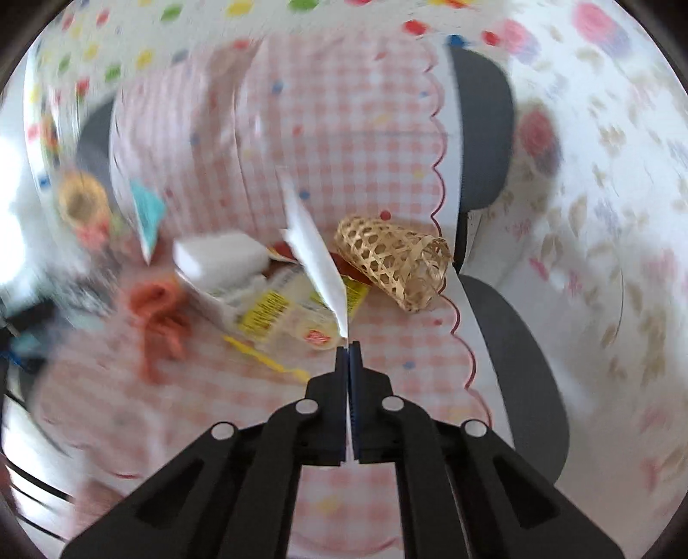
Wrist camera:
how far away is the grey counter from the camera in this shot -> No grey counter visible.
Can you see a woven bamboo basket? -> Yes.
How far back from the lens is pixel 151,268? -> 37.9 centimeters.
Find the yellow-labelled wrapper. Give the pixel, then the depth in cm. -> 275,308, 26.2 centimeters
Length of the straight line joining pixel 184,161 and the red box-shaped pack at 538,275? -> Not in frame.
